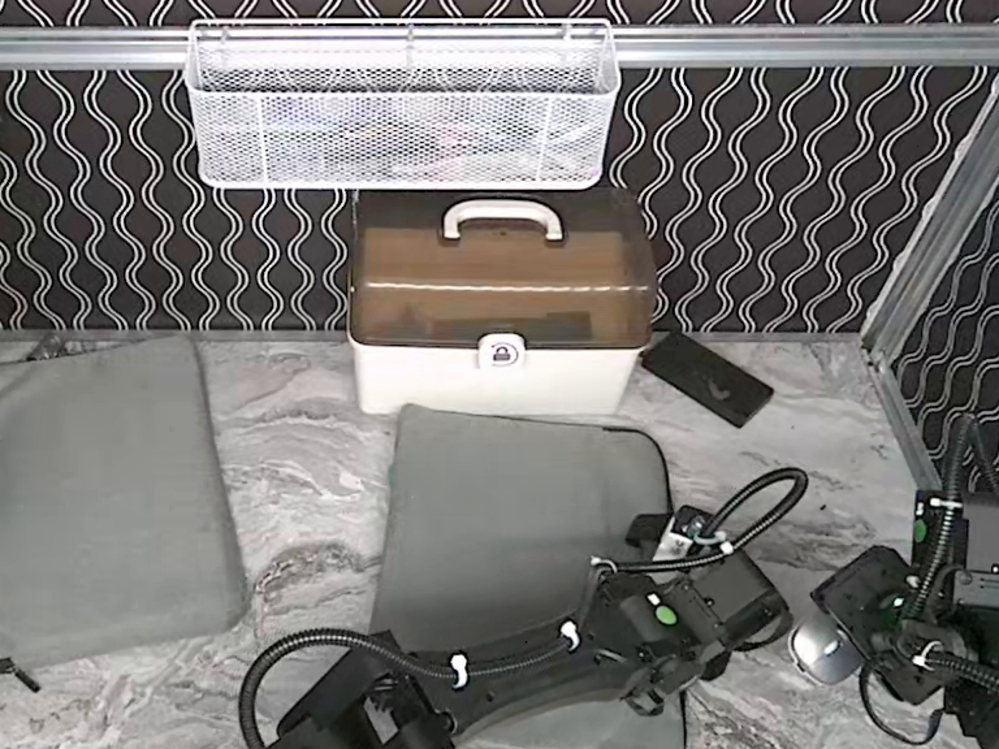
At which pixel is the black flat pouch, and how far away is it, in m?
(712, 384), 1.155 m
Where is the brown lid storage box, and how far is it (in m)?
(498, 302), 1.129 m
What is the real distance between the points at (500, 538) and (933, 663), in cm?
48.7
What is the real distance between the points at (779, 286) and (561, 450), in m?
0.398
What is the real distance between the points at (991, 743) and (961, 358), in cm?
72.1
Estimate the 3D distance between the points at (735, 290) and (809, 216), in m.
0.124
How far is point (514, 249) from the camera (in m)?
1.029
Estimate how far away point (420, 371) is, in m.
1.086
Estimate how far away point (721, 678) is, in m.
0.935
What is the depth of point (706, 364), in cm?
118.3
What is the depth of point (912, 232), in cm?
114.5
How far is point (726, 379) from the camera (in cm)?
116.3
